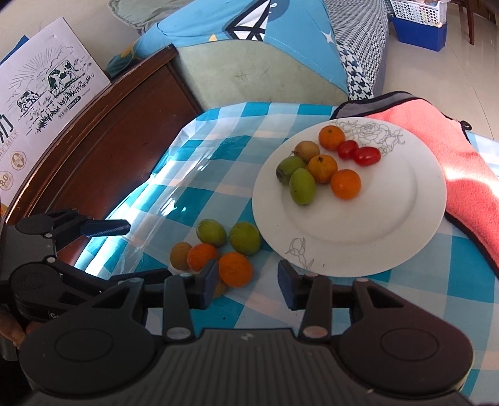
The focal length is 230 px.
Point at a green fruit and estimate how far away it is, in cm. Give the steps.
Location: (302, 184)
Edge pixels: (302, 168), (302, 204)
Span in the image = 204 − 168 = 36 px
Physical span ≈ 3.5 cm
Distance from the camera = focal length × physical span / span in the image = 230 × 3.5 / 36 = 22.4 cm
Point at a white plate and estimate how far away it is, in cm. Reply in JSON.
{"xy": [366, 234], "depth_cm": 18.1}
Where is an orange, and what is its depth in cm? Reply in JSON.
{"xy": [345, 182], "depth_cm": 19.5}
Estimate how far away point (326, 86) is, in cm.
31.0
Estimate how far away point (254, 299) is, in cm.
19.5
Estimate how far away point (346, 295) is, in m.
0.084
